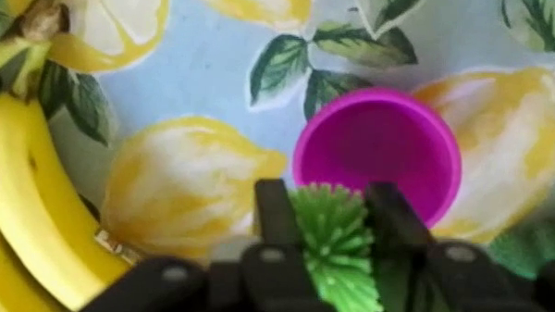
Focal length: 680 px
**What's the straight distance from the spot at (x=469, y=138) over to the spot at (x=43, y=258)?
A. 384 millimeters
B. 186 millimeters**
B

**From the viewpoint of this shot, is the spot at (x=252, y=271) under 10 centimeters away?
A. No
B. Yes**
A

